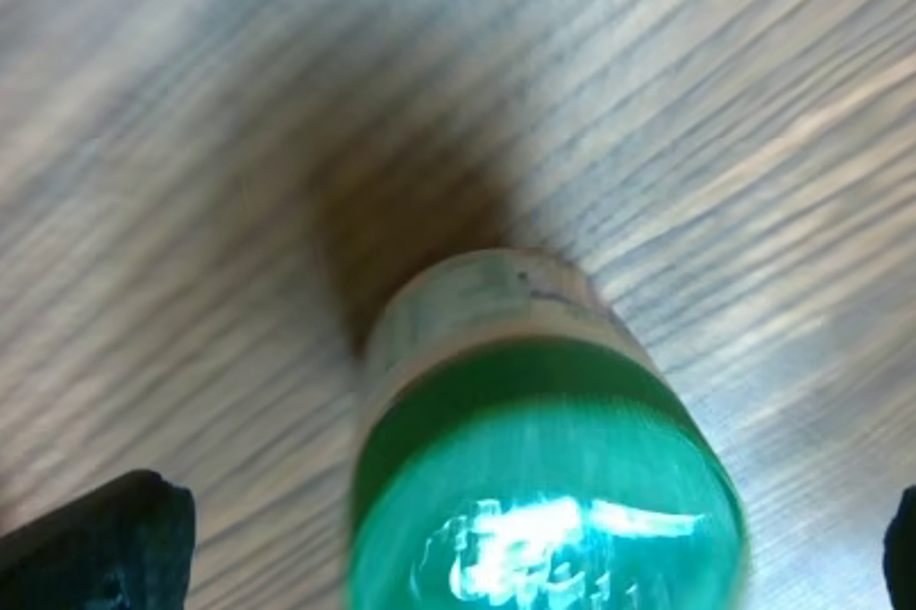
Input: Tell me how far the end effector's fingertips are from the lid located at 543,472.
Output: 1.4 cm
